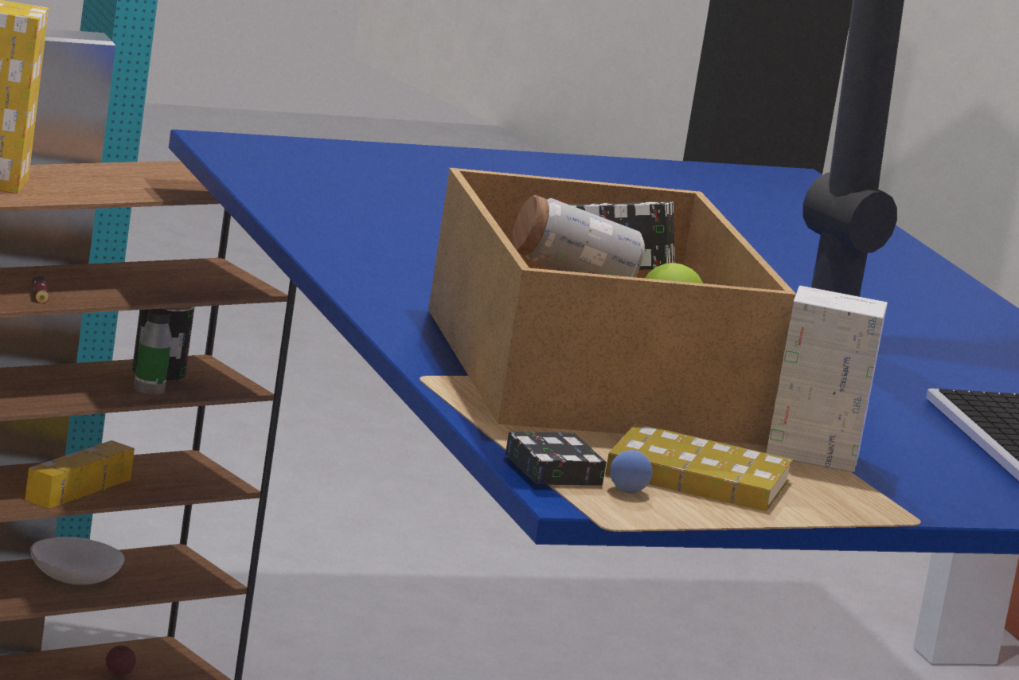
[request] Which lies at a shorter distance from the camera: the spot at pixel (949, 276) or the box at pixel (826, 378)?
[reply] It's the box at pixel (826, 378).
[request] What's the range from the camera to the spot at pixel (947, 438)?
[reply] Maybe 4.09 metres.
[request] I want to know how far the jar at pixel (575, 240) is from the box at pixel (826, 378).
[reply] My estimate is 0.32 metres.
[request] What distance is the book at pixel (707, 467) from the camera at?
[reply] About 3.78 metres.
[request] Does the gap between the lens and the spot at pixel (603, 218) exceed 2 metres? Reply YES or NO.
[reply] YES.
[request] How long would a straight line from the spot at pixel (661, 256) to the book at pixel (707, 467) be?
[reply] Close to 0.40 metres.
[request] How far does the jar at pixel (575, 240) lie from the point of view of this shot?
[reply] Estimated at 4.01 metres.
